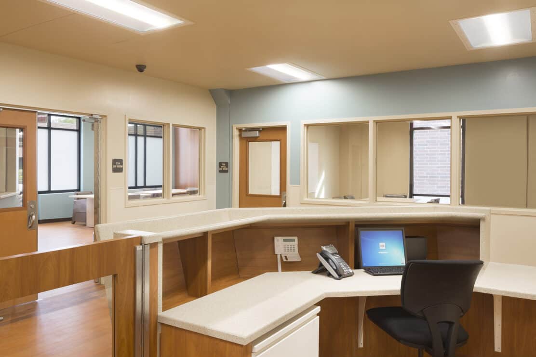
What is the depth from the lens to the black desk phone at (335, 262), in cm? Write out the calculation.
Edge pixels: (312, 272), (353, 272)
Actual size parallel to the image plane ≈ 25.8 cm
Size in pixels = 353 − 312 = 41 px
Focal length ≈ 440 px
Depth = focal length × actual size ÷ size in pixels = 440 × 25.8 ÷ 41 = 276.9 cm
